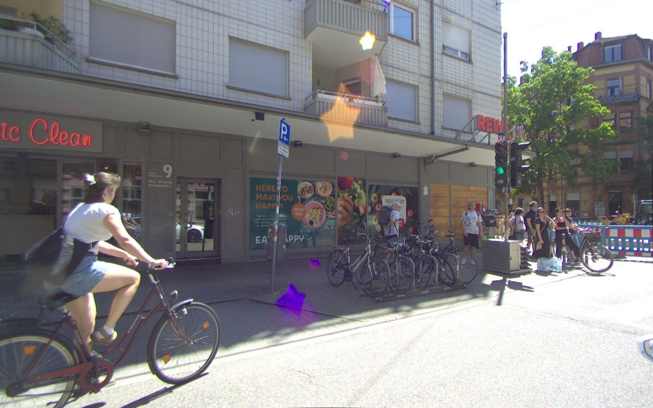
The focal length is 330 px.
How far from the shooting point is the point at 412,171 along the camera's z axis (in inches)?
489

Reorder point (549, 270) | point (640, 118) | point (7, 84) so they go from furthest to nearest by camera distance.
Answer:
point (640, 118) > point (549, 270) > point (7, 84)

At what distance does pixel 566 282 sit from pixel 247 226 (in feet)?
25.4

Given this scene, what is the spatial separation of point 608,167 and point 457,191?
25.0 m

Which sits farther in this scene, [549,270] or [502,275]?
[549,270]

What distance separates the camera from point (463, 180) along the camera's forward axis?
13.9m

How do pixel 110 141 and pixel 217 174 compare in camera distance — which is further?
pixel 217 174

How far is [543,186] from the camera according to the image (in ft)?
131

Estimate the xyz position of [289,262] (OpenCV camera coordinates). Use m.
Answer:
(-1.05, 1.46, 9.02)

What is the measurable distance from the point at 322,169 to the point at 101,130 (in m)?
5.79

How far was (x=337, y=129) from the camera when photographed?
361 inches

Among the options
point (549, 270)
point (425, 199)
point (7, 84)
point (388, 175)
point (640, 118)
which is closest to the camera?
point (7, 84)

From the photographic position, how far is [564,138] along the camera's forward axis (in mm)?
31945

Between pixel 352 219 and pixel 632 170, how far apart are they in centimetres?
3219

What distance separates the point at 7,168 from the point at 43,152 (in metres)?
4.82

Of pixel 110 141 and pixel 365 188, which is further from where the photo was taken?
pixel 365 188

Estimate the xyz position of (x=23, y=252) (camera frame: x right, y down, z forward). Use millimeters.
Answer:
(-2025, 296, 2223)

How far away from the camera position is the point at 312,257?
10.1m

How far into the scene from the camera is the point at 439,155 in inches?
480

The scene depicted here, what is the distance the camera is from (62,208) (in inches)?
94.9

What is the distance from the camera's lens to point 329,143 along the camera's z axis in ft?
34.5

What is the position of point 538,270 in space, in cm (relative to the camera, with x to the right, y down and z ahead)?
(539, 158, 861)

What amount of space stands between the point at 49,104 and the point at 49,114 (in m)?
0.31
